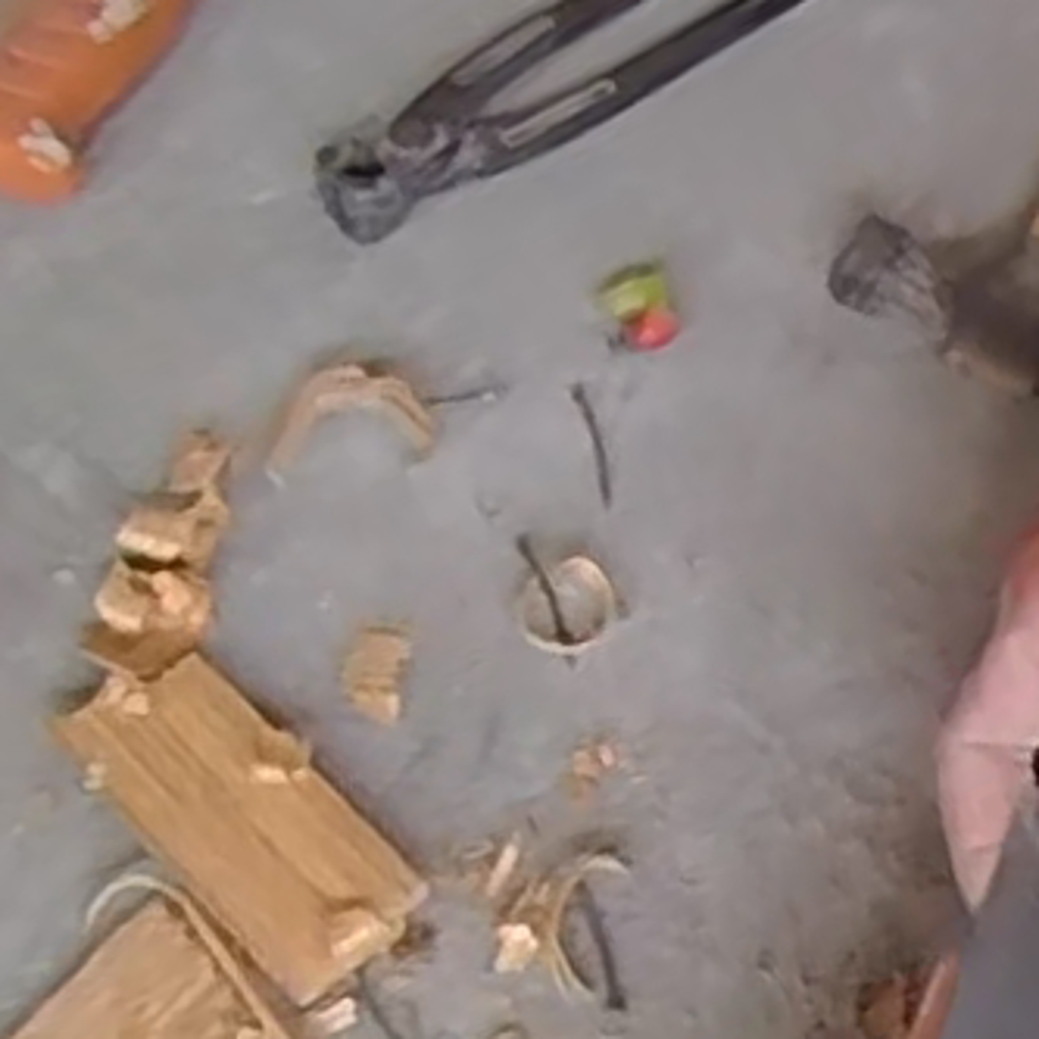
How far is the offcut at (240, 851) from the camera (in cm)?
39.4
